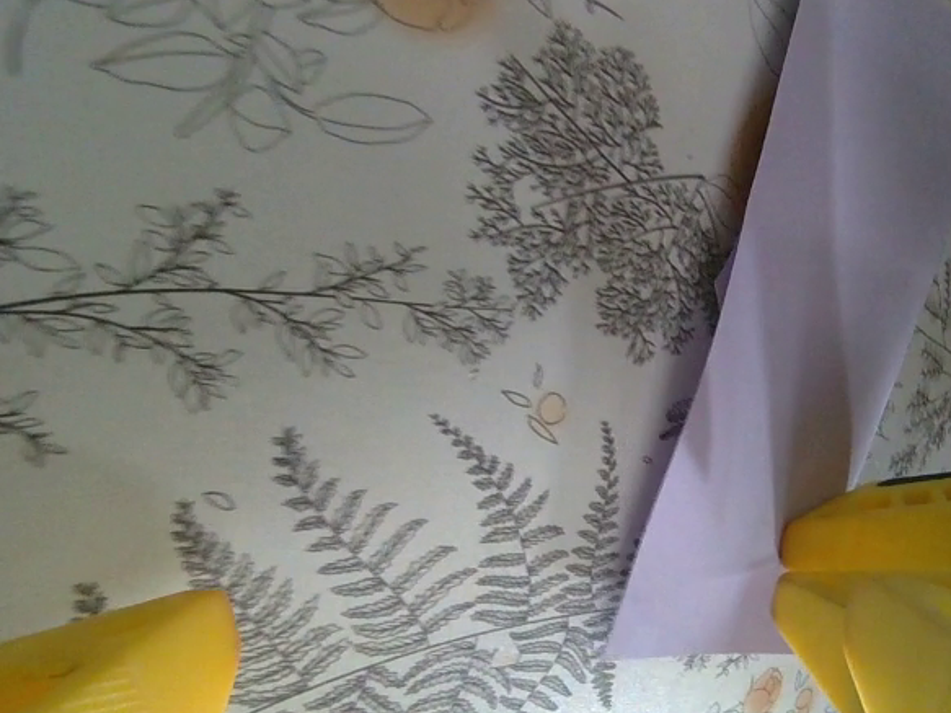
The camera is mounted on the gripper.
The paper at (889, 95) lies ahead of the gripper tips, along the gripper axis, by 13.5 centimetres.
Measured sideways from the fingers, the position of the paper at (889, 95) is 10.4 centimetres to the right.
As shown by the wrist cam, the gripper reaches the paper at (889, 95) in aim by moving up.
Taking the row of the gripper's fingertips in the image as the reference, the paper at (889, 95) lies above it.
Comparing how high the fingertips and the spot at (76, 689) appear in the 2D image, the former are higher.
